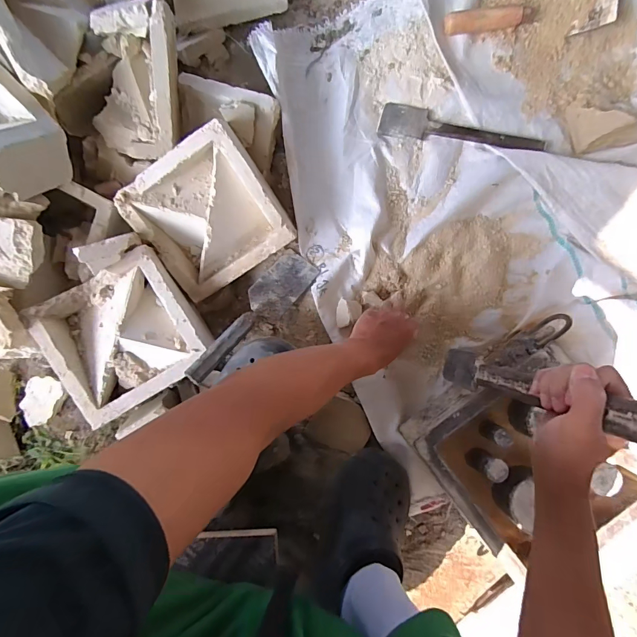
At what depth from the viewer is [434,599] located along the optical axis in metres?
0.60

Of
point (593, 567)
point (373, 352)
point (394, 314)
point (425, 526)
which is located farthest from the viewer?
point (425, 526)

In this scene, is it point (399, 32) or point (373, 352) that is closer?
point (373, 352)

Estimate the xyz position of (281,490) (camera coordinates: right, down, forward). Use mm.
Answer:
(-60, 280, 608)

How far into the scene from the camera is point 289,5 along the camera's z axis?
67.8cm

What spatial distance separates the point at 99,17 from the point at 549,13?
0.69 metres

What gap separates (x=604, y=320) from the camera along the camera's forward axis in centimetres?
60.9

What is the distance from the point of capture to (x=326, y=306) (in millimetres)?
608

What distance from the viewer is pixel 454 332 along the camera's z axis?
24.55 inches

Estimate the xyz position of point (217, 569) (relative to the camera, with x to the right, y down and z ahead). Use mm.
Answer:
(-132, 329, 490)

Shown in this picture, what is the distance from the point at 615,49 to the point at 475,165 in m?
0.31

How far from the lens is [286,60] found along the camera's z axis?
64.4 centimetres

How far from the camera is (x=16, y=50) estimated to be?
0.45 m

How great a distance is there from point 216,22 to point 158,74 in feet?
0.76

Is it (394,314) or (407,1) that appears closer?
(394,314)

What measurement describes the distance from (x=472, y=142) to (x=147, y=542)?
0.70 metres

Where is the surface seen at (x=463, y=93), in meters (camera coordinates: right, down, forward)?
(0.247, -0.382, 0.636)

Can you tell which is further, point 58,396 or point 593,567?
point 58,396

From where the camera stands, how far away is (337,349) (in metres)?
0.39

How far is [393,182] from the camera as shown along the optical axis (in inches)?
25.40

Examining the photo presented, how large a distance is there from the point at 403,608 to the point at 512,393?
0.27 meters

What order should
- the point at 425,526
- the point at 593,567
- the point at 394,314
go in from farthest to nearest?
the point at 425,526 → the point at 394,314 → the point at 593,567

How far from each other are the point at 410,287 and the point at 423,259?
51 mm
